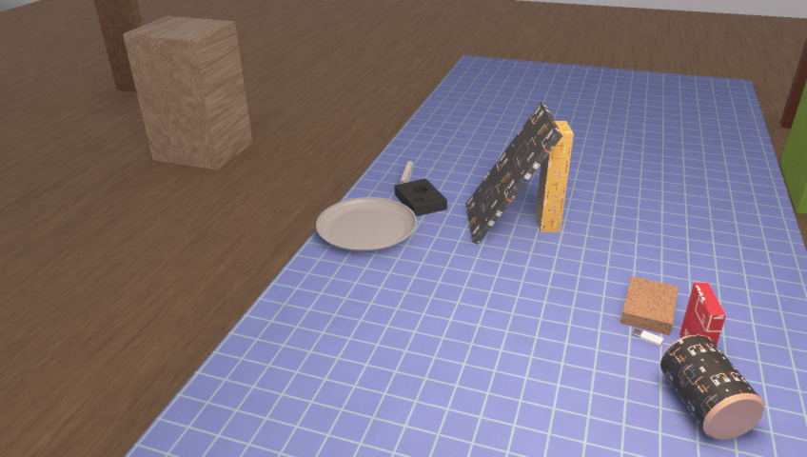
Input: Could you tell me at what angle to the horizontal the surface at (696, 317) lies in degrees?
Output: about 90°
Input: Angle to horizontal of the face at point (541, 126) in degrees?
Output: about 58°
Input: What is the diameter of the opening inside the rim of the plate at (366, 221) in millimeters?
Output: about 175 mm
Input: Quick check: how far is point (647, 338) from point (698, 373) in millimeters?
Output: about 141 mm
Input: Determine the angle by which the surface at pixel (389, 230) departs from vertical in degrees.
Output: about 90°
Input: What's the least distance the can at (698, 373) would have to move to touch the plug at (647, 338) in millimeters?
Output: about 55 mm
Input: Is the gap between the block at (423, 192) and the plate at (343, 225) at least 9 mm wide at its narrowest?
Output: no
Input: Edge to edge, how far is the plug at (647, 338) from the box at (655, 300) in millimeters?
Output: about 10 mm
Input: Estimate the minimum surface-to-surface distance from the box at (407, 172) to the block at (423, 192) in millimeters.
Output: about 9 mm
